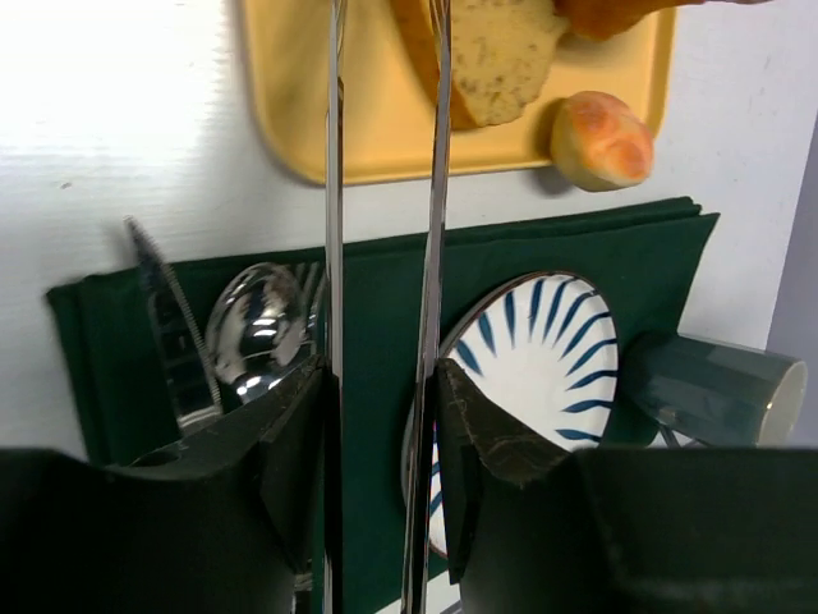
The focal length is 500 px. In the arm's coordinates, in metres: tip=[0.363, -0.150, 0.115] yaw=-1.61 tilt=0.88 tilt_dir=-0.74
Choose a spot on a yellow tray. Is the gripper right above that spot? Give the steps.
Yellow tray: at (390, 114)
Spot straight below the gripper: (279, 318)
Gap right in the picture ≈ 0.073 m
Gap up in the picture ≈ 0.085 m
Picture right, in the arm's axes = (cos(yaw), sin(yaw)) = (cos(-1.61), sin(-1.61)) = (-0.039, -0.999)
Picture up, in the arm's axes = (-sin(yaw), cos(yaw)) = (0.999, -0.039)
Move = gap right × picture right + gap up × picture up = 0.073 × (-0.039, -0.999) + 0.085 × (0.999, -0.039) = (0.082, -0.076) m
Target = tip + move = (0.363, -0.150) + (0.082, -0.076) = (0.445, -0.226) m
Length of the move = √(0.082² + (-0.076)²) = 0.112 m
Lined up (within 0.02 m)? 0.112 ≥ 0.02, so no
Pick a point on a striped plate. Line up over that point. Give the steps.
Striped plate: at (534, 346)
Spot straight below the gripper: (279, 318)
Gap right in the picture ≈ 0.184 m
Gap up in the picture ≈ -0.052 m
Picture right, in the arm's axes = (cos(yaw), sin(yaw)) = (cos(-1.61), sin(-1.61)) = (-0.039, -0.999)
Picture up, in the arm's axes = (-sin(yaw), cos(yaw)) = (0.999, -0.039)
Move = gap right × picture right + gap up × picture up = 0.184 × (-0.039, -0.999) + (-0.052) × (0.999, -0.039) = (-0.059, -0.182) m
Target = tip + move = (0.363, -0.150) + (-0.059, -0.182) = (0.304, -0.332) m
Length of the move = √((-0.059)² + (-0.182)²) = 0.191 m
Lined up before the move (within 0.02 m)? 0.191 ≥ 0.02, so no
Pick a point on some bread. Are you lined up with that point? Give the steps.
Bread: at (601, 141)
Spot straight below the gripper: (279, 318)
Gap right in the picture ≈ 0.183 m
Gap up in the picture ≈ 0.075 m
Picture right, in the arm's axes = (cos(yaw), sin(yaw)) = (cos(-1.61), sin(-1.61)) = (-0.039, -0.999)
Picture up, in the arm's axes = (-sin(yaw), cos(yaw)) = (0.999, -0.039)
Move = gap right × picture right + gap up × picture up = 0.183 × (-0.039, -0.999) + 0.075 × (0.999, -0.039) = (0.068, -0.186) m
Target = tip + move = (0.363, -0.150) + (0.068, -0.186) = (0.431, -0.336) m
Length of the move = √(0.068² + (-0.186)²) = 0.198 m
Lined up (within 0.02 m)? 0.198 ≥ 0.02, so no
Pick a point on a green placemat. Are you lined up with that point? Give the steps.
Green placemat: at (637, 252)
Spot straight below the gripper: (279, 318)
Gap right in the picture ≈ 0.279 m
Gap up in the picture ≈ 0.004 m
Picture right, in the arm's axes = (cos(yaw), sin(yaw)) = (cos(-1.61), sin(-1.61)) = (-0.039, -0.999)
Picture up, in the arm's axes = (-sin(yaw), cos(yaw)) = (0.999, -0.039)
Move = gap right × picture right + gap up × picture up = 0.279 × (-0.039, -0.999) + 0.004 × (0.999, -0.039) = (-0.007, -0.279) m
Target = tip + move = (0.363, -0.150) + (-0.007, -0.279) = (0.356, -0.429) m
Length of the move = √((-0.007)² + (-0.279)²) = 0.279 m
Lined up (within 0.02 m)? 0.279 ≥ 0.02, so no
